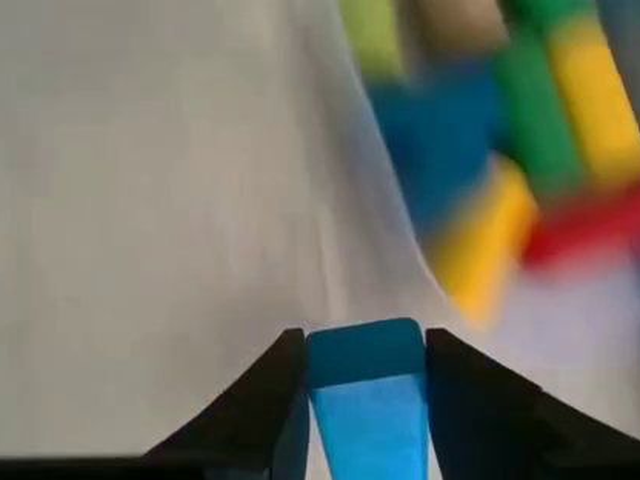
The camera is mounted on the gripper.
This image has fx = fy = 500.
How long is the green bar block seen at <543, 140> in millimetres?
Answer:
around 69 mm
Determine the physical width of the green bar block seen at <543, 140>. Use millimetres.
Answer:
around 26 mm
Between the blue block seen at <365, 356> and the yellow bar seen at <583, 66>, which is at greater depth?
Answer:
the yellow bar
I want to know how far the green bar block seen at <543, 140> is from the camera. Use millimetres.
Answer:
around 212 mm
